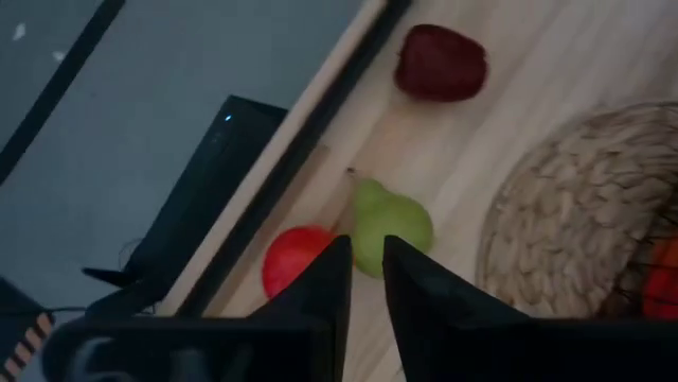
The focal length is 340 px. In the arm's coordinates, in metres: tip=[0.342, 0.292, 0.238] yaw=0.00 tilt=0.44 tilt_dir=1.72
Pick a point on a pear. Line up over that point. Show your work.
Pear: at (390, 225)
Spot straight below the gripper: (369, 235)
Gap right in the picture ~ 0.017 m
Gap up in the picture ~ 0.008 m
Picture right, in the arm's axes = (cos(yaw), sin(yaw)) = (cos(0.00), sin(0.00)) = (1.000, 0.000)
Picture up, in the arm's axes = (-sin(yaw), cos(yaw)) = (0.000, 1.000)
Move = gap right * picture right + gap up * picture up = 0.017 * (1.000, 0.000) + 0.008 * (0.000, 1.000) = (0.017, 0.008) m
New position = tip + move = (0.342, 0.292) + (0.017, 0.008) = (0.359, 0.300) m
Distance to move = sqrt(0.017**2 + 0.008**2) = 0.019 m
Already lined up (within 0.02 m)? 0.019 < 0.02, so yes
